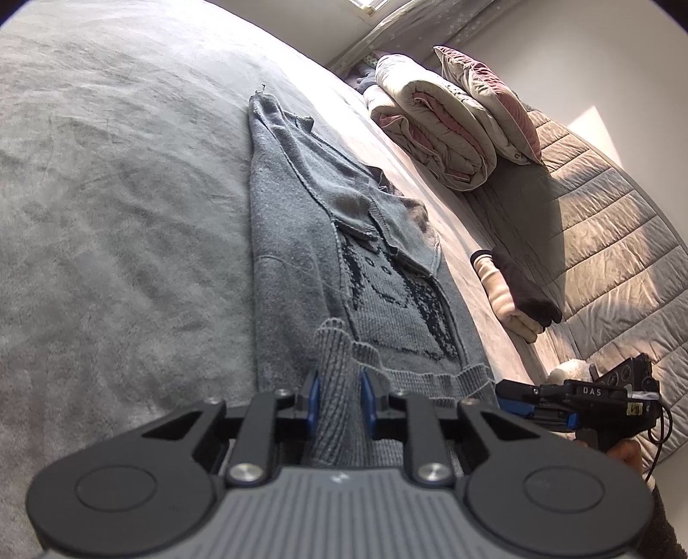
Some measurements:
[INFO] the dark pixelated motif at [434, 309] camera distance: 32.4 cm
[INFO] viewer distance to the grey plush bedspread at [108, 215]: 12.9 cm
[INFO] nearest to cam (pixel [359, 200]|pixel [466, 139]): pixel [359, 200]
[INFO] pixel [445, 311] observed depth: 34.2 cm
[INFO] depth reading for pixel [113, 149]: 15.0 cm
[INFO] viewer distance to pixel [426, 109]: 87.8 cm
